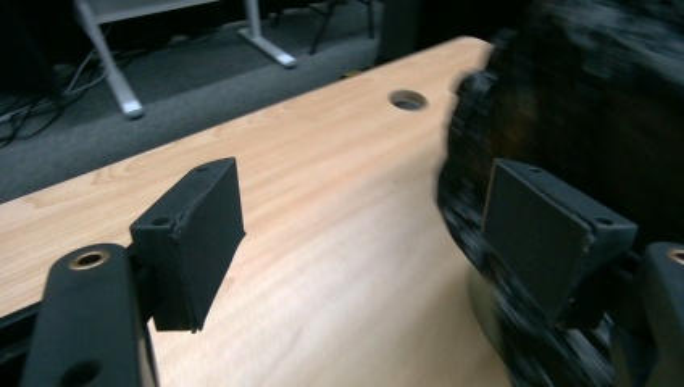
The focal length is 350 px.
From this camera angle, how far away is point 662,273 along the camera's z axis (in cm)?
5.5

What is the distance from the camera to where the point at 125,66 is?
68.37 inches

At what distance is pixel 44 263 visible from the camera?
0.859 feet

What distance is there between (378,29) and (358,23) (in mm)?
158

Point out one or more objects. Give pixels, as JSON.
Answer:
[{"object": "bag", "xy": [583, 105]}]

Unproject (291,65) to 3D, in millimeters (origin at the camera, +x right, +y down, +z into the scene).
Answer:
(-264, -667, 1813)

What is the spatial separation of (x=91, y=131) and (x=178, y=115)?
33.0cm

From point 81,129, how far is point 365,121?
1453 mm

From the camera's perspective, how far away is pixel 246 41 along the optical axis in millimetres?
2011

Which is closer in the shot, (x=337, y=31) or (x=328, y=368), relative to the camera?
(x=328, y=368)

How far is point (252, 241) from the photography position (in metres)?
0.29

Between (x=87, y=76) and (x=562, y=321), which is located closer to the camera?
(x=562, y=321)

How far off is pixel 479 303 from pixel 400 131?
0.22 meters

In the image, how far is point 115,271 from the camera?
0.207 ft

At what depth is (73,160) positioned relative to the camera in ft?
4.16

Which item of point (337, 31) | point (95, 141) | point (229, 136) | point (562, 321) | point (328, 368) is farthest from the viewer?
point (337, 31)

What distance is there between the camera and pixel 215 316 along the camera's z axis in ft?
0.79

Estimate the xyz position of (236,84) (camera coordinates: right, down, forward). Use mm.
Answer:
(-510, -527, 1685)
